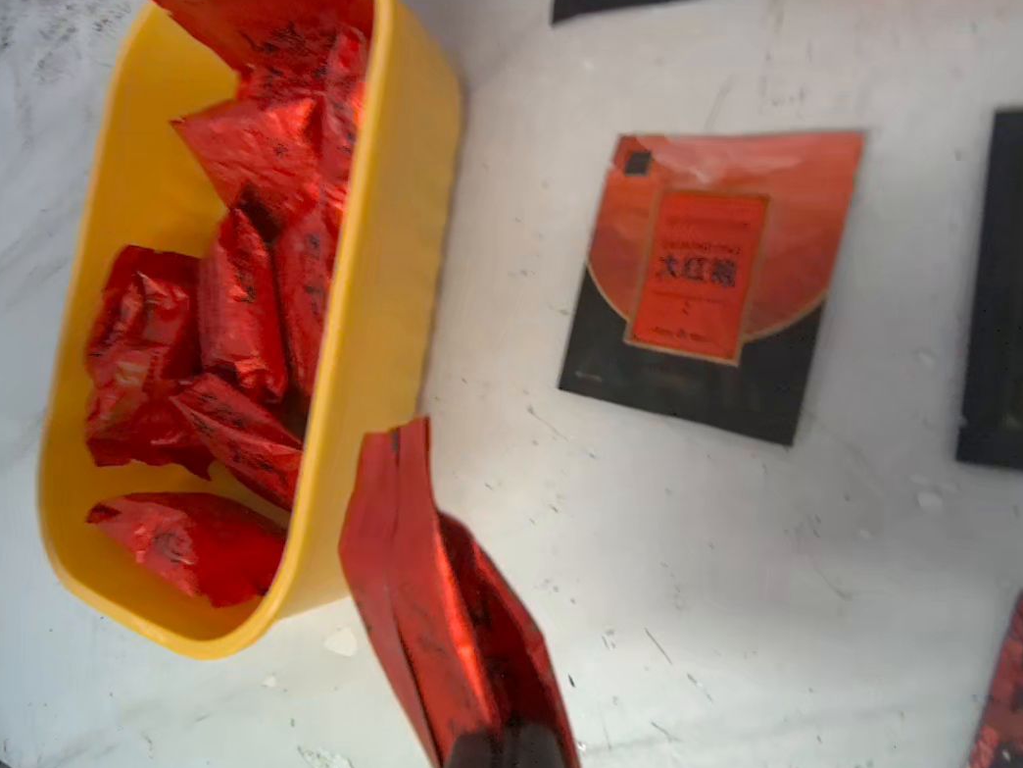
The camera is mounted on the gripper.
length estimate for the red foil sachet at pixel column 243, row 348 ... 67 mm
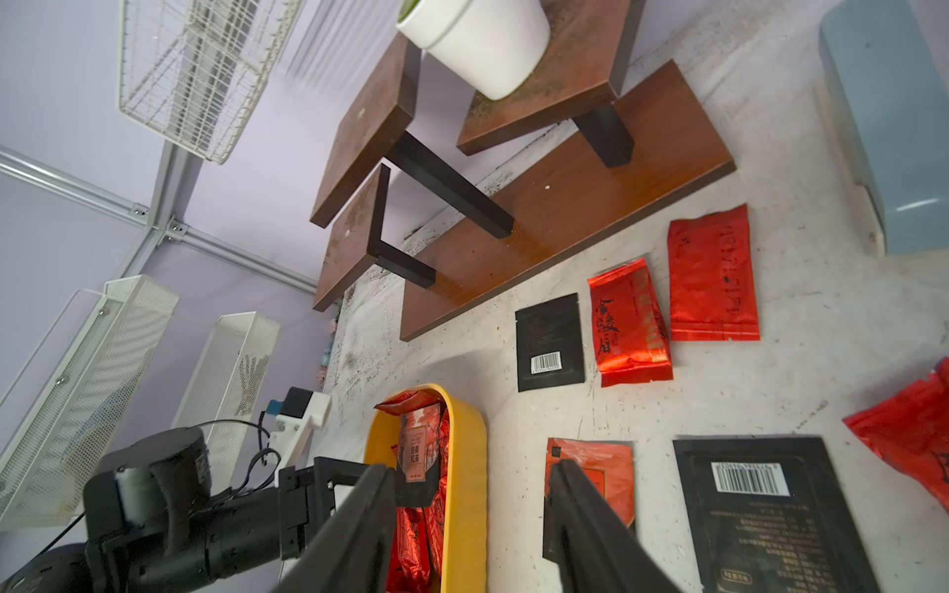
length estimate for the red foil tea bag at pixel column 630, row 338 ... 102 mm
